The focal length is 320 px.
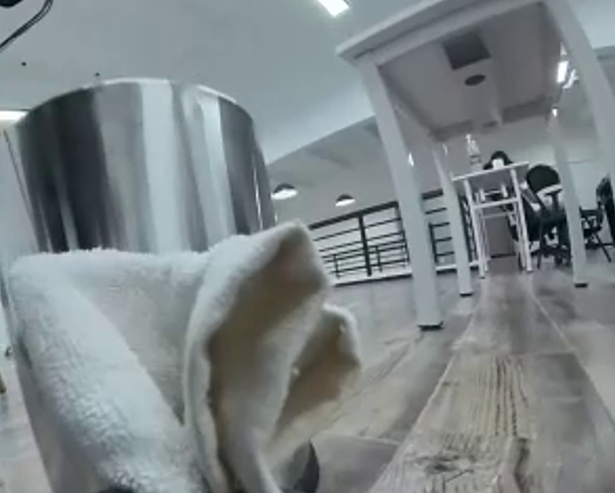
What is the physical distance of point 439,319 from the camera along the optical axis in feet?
2.597

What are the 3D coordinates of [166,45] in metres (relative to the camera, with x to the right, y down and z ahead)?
(-1.682, -2.868, 3.919)

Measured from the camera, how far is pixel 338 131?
15.280ft

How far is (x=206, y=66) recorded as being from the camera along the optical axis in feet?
15.287

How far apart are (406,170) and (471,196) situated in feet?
6.096

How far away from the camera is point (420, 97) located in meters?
1.086

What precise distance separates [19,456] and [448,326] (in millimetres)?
926

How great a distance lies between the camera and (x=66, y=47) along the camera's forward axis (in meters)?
3.100

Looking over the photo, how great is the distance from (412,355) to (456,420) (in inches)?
11.74

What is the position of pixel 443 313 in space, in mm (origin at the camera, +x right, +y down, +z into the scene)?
(445, 197, 1037)

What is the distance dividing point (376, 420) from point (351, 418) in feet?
0.095

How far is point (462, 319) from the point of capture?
88.1cm

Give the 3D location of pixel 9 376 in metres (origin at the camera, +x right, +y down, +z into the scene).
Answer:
(-1.172, 0.474, 0.817)

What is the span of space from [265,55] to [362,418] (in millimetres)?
5391

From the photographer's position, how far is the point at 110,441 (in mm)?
61

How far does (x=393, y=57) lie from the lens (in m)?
0.829

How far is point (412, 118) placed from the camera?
1.263 m
